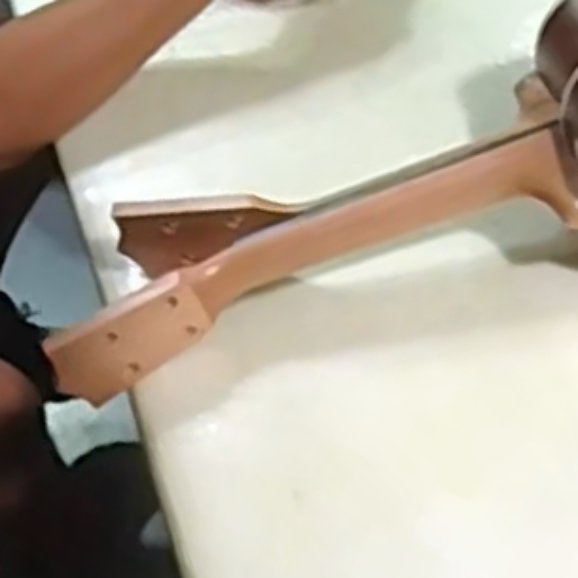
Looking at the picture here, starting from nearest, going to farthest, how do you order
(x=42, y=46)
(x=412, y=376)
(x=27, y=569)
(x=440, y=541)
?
(x=440, y=541), (x=412, y=376), (x=42, y=46), (x=27, y=569)

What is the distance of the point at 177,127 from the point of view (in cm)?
81.8

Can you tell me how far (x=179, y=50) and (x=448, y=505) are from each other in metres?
0.44

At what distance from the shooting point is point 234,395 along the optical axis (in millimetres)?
679

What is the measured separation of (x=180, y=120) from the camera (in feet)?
2.69

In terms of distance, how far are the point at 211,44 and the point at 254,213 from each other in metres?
0.24

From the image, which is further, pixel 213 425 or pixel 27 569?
pixel 27 569

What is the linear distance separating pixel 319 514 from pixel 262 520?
0.03 meters

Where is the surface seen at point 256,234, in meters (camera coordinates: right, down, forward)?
(-0.019, -0.033, 0.675)

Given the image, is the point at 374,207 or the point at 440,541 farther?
the point at 374,207

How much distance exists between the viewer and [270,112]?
0.81 metres

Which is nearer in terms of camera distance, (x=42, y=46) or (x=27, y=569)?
(x=42, y=46)

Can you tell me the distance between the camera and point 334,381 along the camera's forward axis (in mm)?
661

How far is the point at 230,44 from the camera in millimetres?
877

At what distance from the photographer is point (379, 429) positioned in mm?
629

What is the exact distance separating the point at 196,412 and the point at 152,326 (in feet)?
0.19

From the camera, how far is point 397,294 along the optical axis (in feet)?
2.23

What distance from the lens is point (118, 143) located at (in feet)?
2.70

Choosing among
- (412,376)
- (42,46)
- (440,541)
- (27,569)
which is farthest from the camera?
(27,569)

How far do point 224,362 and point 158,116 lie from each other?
0.719 ft

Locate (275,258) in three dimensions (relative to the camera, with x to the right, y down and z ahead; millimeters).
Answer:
(-7, -18, 679)

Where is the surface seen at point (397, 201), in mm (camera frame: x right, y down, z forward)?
(64, -52, 668)

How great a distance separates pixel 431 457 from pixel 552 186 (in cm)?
17.4
